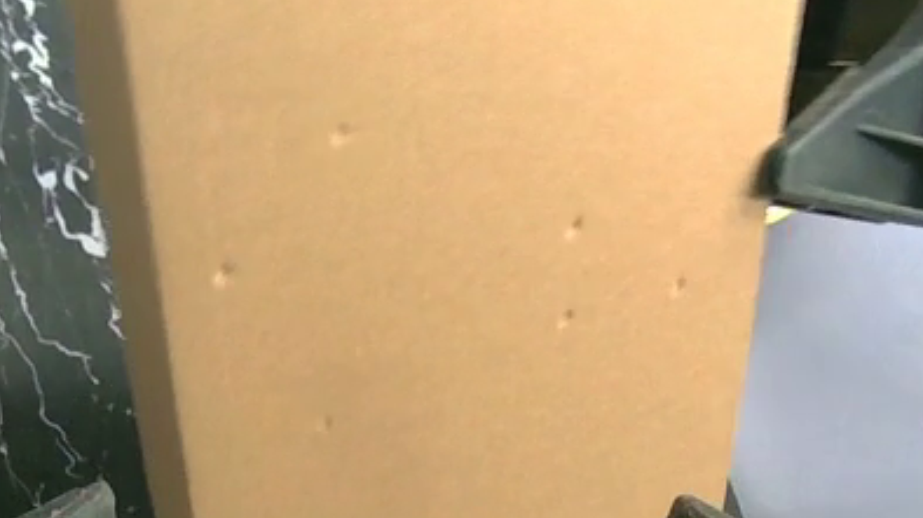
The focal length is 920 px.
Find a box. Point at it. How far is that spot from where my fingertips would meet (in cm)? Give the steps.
Where the fingertips would meet: pixel (384, 517), depth ≈ 14.9 cm
Box: pixel (436, 94), depth ≈ 21.9 cm
Forward = object depth − fingertip depth = 21.9 − 14.9 = 7.0 cm
Right of the fingertips ≈ 1.2 cm
Down from the fingertips ≈ -9.2 cm
Straight-line distance = √(forward² + right² + down²) = √(7.0² + 1.2² + (-9.2)²) = 11.6 cm
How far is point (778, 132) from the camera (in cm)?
26.4
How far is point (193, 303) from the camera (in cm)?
21.5
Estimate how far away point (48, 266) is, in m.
0.353
